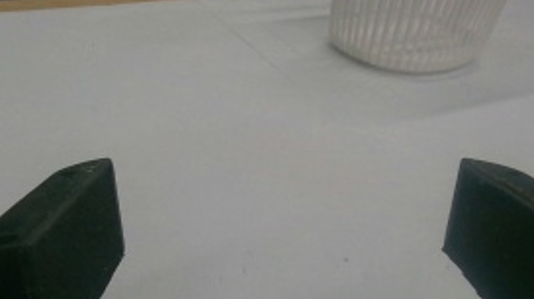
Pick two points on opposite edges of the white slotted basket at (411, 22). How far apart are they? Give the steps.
Actual size ≈ 11.3 cm
Opposite edges: (331, 24), (493, 24)
Apparent size = 493 - 331 = 162 px
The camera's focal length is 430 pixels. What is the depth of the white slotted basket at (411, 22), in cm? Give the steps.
Depth = focal length · actual size / apparent size = 430 · 11.3 / 162 = 30.0 cm
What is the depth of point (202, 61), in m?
0.30
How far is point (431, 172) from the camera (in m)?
0.22
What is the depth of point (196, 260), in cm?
16.4
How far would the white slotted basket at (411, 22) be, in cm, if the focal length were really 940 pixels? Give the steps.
Depth = focal length · actual size / apparent size = 940 · 11.3 / 162 = 65.6 cm
